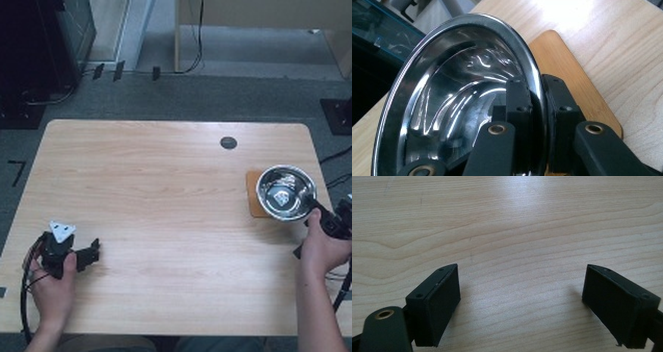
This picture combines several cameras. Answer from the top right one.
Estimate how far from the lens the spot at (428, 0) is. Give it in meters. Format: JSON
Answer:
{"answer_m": 3.113}
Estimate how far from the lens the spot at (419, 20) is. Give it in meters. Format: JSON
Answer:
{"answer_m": 2.953}
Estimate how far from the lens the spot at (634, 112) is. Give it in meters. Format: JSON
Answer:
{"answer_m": 0.148}
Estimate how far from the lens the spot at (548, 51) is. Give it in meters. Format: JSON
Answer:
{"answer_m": 0.221}
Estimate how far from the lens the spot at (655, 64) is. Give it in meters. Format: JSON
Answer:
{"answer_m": 0.152}
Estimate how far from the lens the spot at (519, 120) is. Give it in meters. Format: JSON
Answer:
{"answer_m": 0.073}
